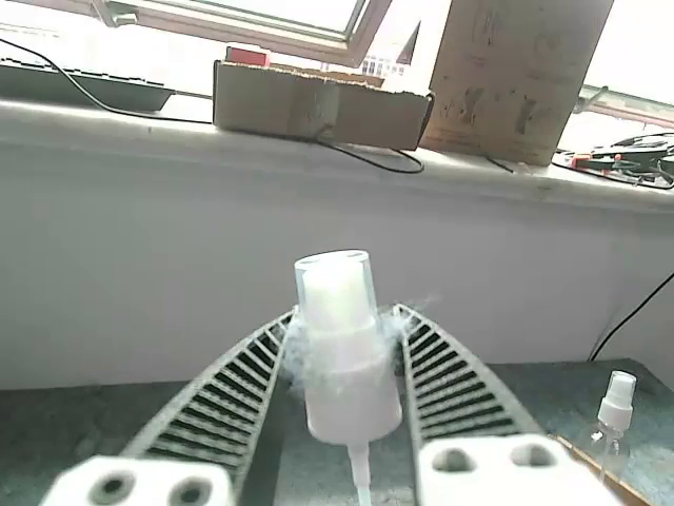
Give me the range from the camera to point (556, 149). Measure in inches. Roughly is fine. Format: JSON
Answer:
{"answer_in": 24}
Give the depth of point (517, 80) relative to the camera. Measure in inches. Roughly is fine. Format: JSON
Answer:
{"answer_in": 22}
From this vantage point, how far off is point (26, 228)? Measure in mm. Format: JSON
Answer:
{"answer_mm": 413}
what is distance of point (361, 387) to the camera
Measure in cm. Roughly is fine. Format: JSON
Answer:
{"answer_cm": 11}
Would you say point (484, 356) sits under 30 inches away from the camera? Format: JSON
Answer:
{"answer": true}
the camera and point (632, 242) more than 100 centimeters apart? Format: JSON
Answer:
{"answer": false}
